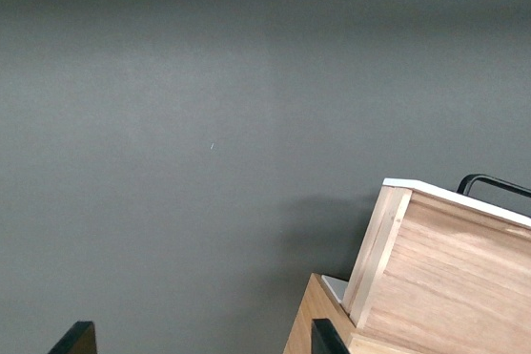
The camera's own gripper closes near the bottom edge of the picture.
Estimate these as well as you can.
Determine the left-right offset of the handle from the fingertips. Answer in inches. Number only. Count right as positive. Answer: 11.2
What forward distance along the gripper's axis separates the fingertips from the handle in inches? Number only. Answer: 10.4
